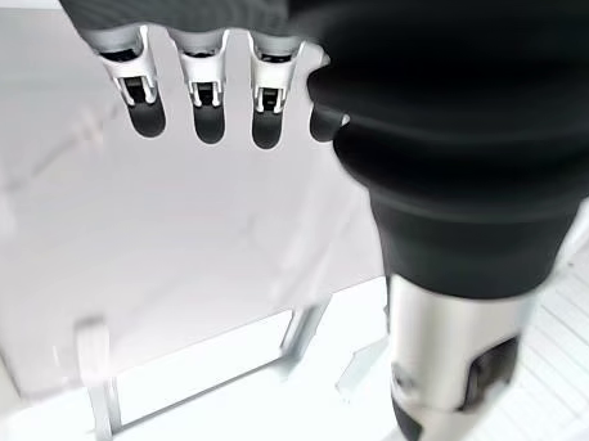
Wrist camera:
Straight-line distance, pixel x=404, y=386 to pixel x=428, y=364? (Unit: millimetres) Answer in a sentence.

The segment joining pixel x=404, y=386 and pixel x=428, y=364 has a length of 14 millimetres.

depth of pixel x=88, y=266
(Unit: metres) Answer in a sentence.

Relative to the camera, pixel x=88, y=266 sits at a depth of 0.779 metres.

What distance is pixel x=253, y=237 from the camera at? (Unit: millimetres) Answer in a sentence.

From where the picture was taken, pixel x=253, y=237 is about 994 millimetres away.

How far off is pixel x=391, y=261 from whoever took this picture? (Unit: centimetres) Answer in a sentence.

The distance from the camera to pixel x=391, y=261 is 7.4 centimetres.

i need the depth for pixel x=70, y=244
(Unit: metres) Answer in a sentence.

From the lens, pixel x=70, y=244 is about 0.726 metres away.

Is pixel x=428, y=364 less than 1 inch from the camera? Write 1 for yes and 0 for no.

0

